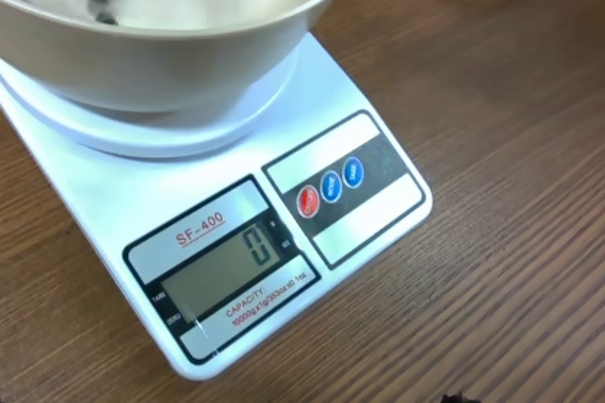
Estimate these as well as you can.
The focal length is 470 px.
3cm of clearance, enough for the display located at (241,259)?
Yes.
